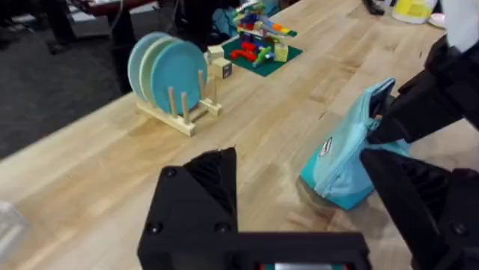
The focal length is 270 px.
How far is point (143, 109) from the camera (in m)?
0.47
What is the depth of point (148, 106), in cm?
46.3
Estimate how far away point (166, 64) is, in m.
0.40
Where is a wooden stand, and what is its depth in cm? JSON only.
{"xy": [180, 122], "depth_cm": 42.7}
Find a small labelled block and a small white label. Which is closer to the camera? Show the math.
Small labelled block: at (221, 66), depth ~ 54.1 cm
Small white label: at (326, 145), depth ~ 36.9 cm
Comparison: 36.9 < 54.1
Answer: small white label
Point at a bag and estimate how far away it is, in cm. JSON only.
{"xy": [334, 175], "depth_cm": 31.8}
